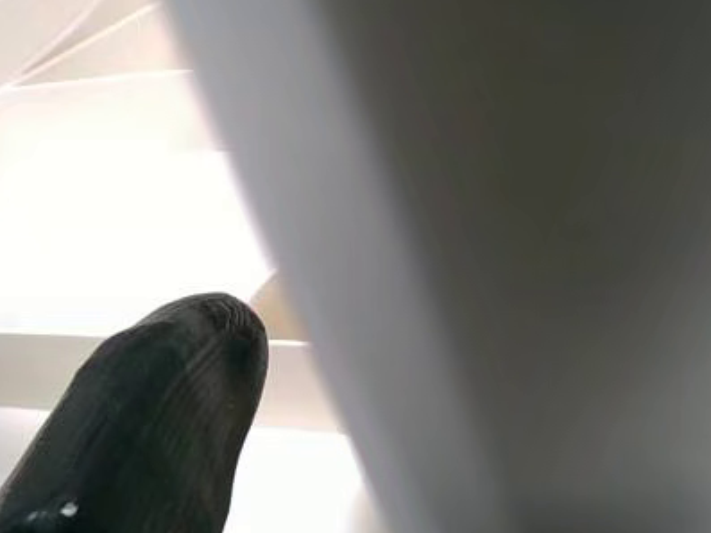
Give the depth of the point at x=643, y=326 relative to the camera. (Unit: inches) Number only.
2.7
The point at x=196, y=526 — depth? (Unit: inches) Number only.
2.9
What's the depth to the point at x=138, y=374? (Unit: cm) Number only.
7.3
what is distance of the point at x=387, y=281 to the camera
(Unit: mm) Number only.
74
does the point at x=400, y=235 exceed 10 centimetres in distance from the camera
no
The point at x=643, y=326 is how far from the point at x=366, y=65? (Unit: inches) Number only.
1.4
